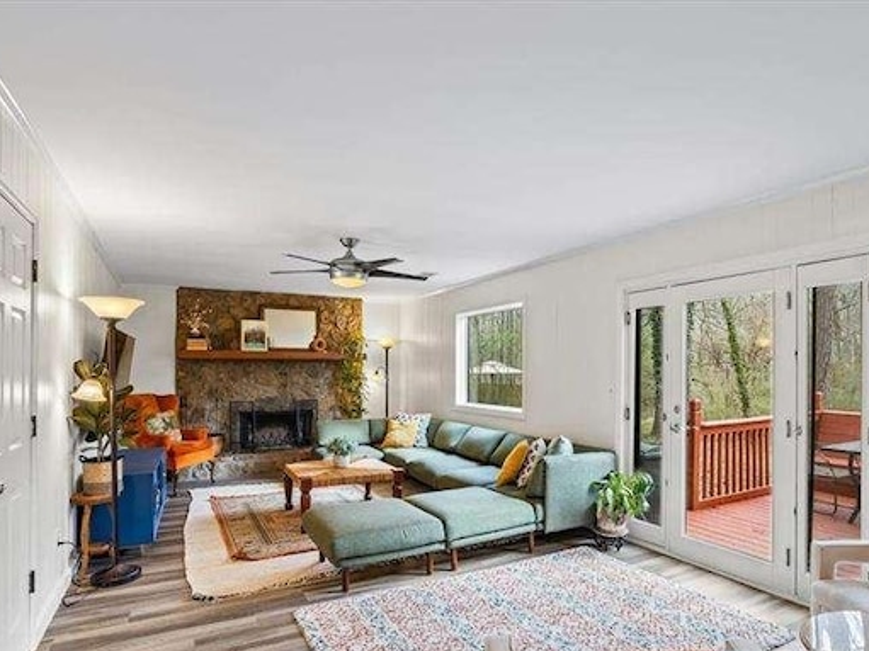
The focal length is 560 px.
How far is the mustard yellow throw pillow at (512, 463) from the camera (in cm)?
469.3
